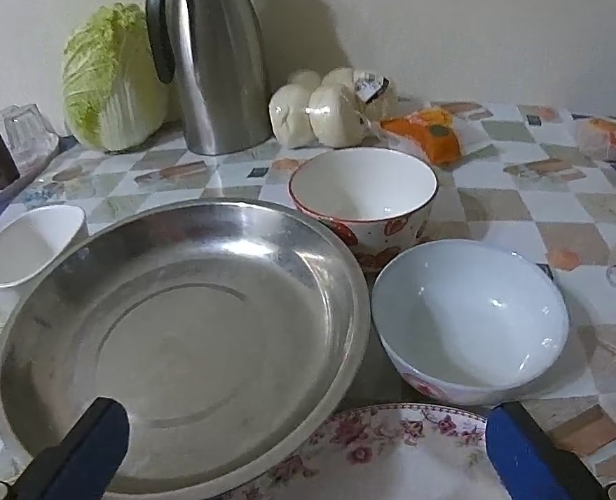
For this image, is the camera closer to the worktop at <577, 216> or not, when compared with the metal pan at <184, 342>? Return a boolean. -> false
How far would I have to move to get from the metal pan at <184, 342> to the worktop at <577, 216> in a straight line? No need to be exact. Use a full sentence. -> The distance separating the metal pan at <184, 342> and the worktop at <577, 216> is roughly 37 cm.
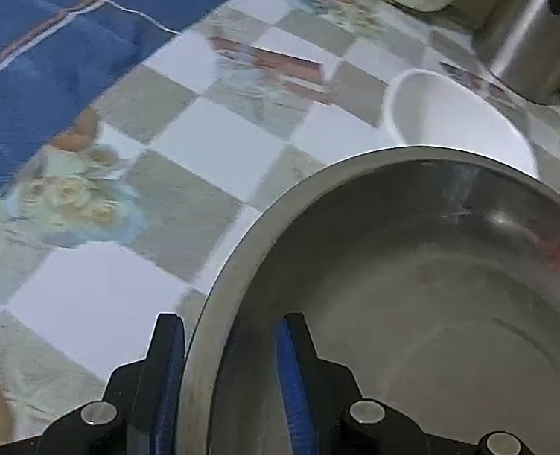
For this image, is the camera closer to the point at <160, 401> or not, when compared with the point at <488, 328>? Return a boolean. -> true
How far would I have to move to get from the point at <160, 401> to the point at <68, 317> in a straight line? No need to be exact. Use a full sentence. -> The distance separating the point at <160, 401> and the point at <68, 317> is roughly 13 cm.
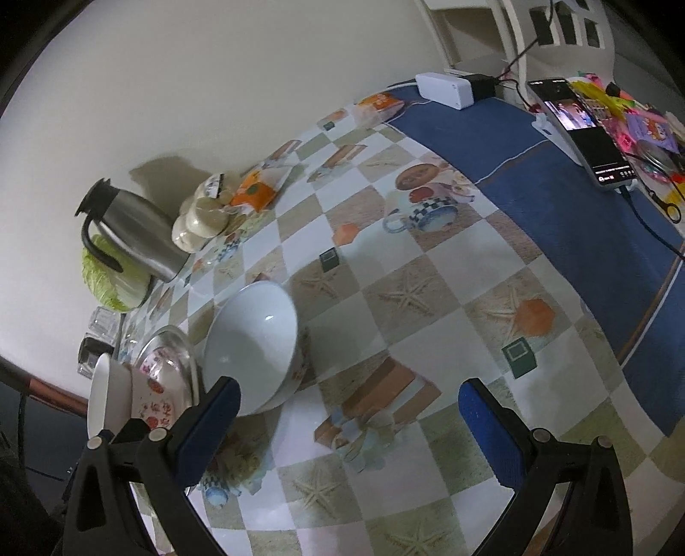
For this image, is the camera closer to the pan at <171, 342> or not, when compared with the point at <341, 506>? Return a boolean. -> false
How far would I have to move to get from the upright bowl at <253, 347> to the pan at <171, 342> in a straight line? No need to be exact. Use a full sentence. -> The distance separating the upright bowl at <253, 347> and the pan at <171, 342> is roughly 11 cm.
